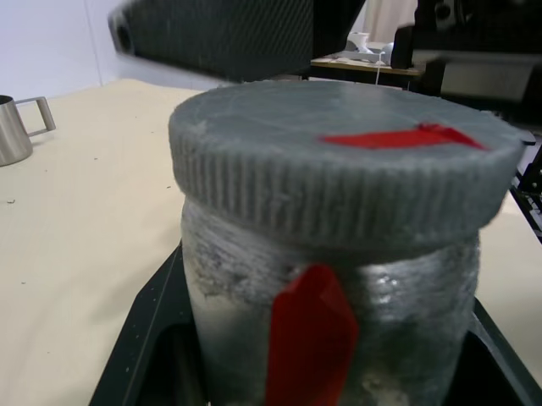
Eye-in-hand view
Q: What's the camera's distance to the point at (306, 48) in m?
A: 0.086 metres.
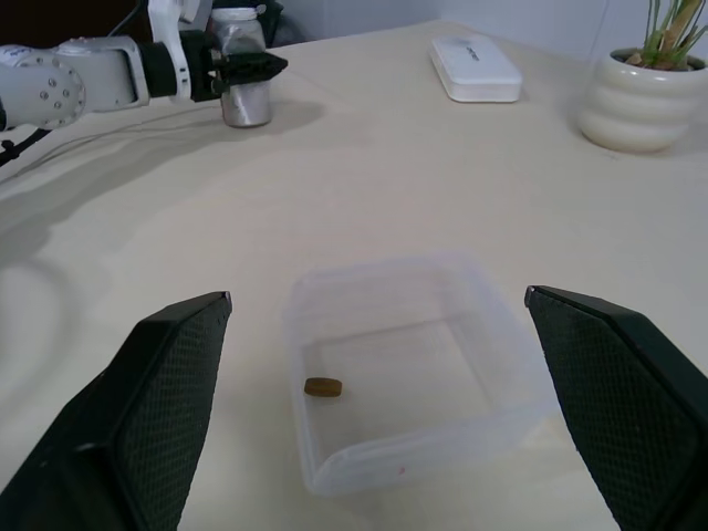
Q: What's the camera's distance to the open-mouthed jar at pixel (245, 93) in m?
A: 0.443 metres.
